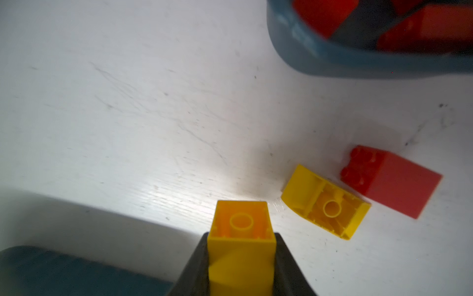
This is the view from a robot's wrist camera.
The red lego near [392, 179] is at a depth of 11.0 centimeters.
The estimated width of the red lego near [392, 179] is 3.2 centimeters.
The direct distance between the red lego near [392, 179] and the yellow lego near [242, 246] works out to 10.8 centimeters.
